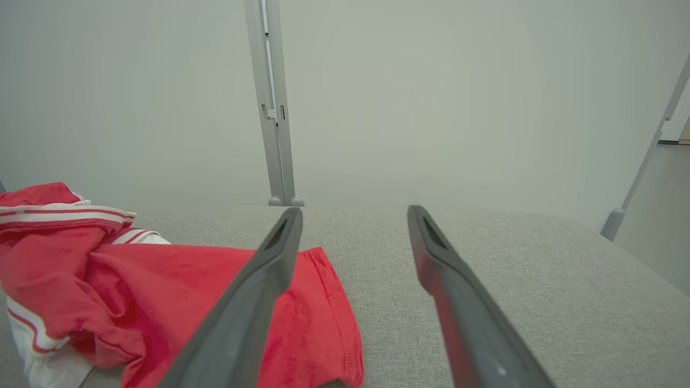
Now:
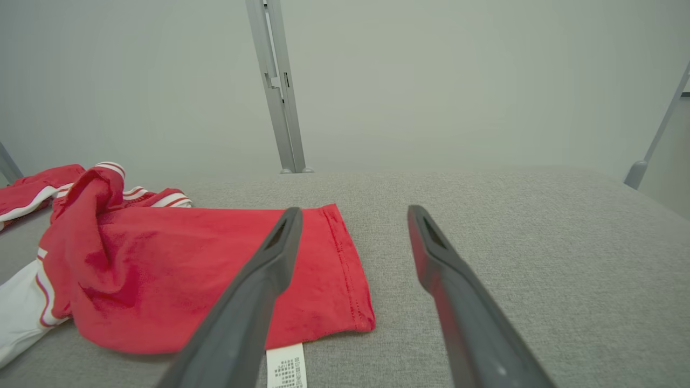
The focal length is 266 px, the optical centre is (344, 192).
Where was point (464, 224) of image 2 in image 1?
hidden
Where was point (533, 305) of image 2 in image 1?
hidden
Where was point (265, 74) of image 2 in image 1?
[262, 105]
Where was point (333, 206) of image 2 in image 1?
[319, 249]
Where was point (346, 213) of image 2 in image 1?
[332, 256]
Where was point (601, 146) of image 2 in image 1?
[581, 192]
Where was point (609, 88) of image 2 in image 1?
[589, 139]
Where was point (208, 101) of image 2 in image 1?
[202, 125]
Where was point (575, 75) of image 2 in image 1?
[556, 125]
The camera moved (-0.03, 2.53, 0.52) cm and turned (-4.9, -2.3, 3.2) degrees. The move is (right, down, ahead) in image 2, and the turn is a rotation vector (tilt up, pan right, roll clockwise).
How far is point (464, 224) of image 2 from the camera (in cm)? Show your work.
In image 1: hidden, so can't triangulate
Depth: about 30.1 cm
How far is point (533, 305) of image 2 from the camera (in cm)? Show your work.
In image 1: hidden, so can't triangulate
Depth: about 20.9 cm
